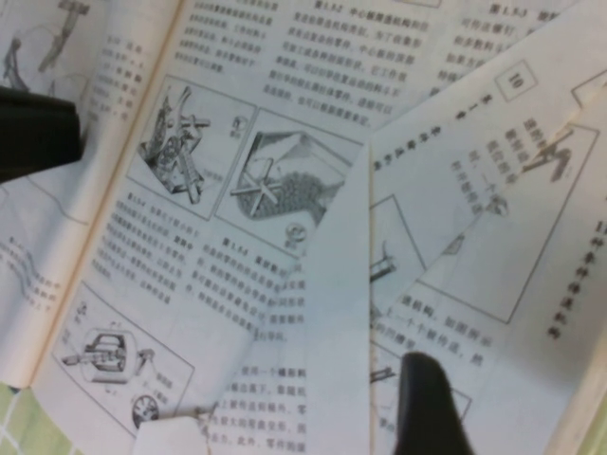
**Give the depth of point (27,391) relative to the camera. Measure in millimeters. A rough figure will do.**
It's about 266 millimetres away.

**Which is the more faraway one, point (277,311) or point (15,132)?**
Farther: point (15,132)

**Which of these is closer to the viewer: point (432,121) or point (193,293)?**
Point (432,121) is closest.

